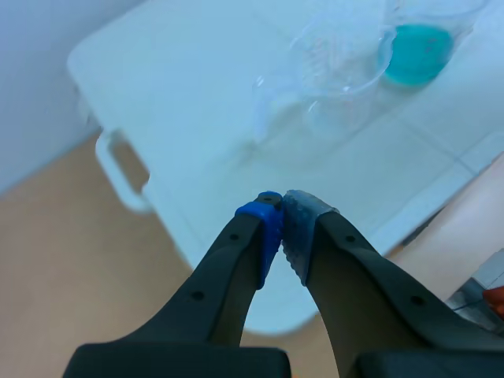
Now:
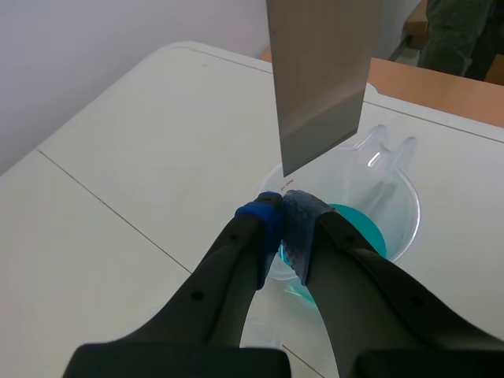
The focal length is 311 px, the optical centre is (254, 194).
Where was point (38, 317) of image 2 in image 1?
[194, 68]
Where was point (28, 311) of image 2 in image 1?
[186, 64]
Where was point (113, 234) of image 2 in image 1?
[247, 30]
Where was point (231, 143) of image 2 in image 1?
out of view
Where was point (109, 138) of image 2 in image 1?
out of view
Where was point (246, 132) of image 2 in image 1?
out of view
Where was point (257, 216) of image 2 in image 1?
on the gripper
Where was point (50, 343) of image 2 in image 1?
[203, 81]
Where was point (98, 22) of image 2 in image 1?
out of view
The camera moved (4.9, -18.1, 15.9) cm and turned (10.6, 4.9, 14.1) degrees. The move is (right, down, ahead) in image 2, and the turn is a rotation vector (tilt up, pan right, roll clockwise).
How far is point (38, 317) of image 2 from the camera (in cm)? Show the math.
In image 1: (194, 68)
Lens distortion: small
Without the rotation = (194, 68) rotated by (-10.6, -4.9, -14.1) degrees = (148, 149)
Disparity in y = 149 - 317 = -168 px
Pixels from centre = 149 - 194 = -45 px
Depth = (focal length × move down - pixels from centre × move ahead) / disparity = (311 × (-18.1) - (-45) × 15.9) / (-168) = (-5629.1 - (-715.5)) / (-168) = -4913.6 / (-168) = 29.2 cm
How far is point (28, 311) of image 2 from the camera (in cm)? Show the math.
In image 1: (186, 64)
Lens distortion: small
Without the rotation = (186, 64) rotated by (-10.6, -4.9, -14.1) degrees = (140, 147)
Disparity in y = 147 - 311 = -164 px
Pixels from centre = 147 - 194 = -47 px
Depth = (focal length × move down - pixels from centre × move ahead) / disparity = (311 × (-18.1) - (-47) × 15.9) / (-164) = (-5629.1 - (-747.3)) / (-164) = -4881.8 / (-164) = 29.8 cm
